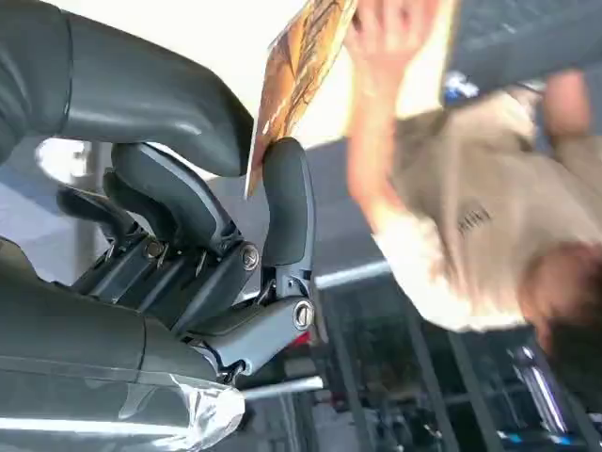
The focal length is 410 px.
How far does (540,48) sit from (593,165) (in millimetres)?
387

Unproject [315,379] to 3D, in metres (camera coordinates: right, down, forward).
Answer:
(0.029, 0.323, 0.861)

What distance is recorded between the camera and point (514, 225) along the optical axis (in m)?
0.744

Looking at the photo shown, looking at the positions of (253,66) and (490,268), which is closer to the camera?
(253,66)

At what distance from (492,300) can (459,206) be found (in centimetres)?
17.5

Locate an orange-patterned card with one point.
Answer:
(301, 69)

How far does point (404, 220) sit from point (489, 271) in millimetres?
182

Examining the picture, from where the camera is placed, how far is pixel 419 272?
710mm

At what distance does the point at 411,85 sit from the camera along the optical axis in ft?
1.801

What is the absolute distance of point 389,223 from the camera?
2.229ft

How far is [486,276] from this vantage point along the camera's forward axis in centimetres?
72.4

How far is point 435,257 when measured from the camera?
713mm

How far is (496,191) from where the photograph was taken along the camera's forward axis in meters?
0.773

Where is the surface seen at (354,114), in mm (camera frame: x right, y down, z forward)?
(73, -155, 576)

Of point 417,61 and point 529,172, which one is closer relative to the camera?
point 417,61

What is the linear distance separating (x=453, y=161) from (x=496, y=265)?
8.34 inches

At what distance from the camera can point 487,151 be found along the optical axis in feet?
2.675
